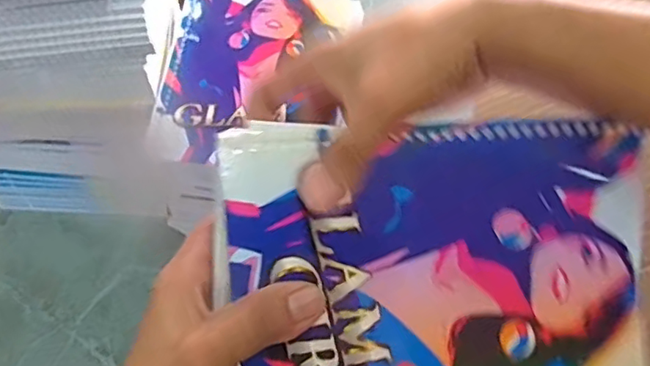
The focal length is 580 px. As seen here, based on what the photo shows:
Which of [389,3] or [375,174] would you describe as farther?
[389,3]

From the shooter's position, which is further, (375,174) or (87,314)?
(87,314)

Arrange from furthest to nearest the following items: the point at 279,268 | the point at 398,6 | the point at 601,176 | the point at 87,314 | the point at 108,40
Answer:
the point at 398,6
the point at 87,314
the point at 108,40
the point at 601,176
the point at 279,268

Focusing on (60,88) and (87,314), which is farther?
(87,314)

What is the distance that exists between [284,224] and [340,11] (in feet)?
1.130

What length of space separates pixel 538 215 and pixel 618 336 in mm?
75

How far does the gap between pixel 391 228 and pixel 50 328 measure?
45.3cm

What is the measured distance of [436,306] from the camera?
25.5cm

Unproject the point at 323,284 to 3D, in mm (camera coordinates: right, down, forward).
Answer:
(0, 45, 249)

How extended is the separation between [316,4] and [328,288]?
0.361 metres

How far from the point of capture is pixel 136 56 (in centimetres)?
44.0

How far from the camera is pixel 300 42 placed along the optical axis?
0.522m

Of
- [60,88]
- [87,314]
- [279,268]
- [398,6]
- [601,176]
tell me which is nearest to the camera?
[279,268]

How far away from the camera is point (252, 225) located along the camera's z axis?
246mm

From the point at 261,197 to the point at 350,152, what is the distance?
4.3 centimetres

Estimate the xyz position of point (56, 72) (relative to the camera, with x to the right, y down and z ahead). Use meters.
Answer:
(-0.204, -0.084, 0.453)

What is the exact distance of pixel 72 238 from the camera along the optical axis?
0.628 meters

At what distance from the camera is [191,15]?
526mm

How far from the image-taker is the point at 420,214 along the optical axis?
25.8 cm

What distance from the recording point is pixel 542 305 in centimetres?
26.7

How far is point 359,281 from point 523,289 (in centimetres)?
7.9

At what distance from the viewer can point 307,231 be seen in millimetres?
250

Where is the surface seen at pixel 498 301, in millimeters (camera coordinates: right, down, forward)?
(80, 55, 261)
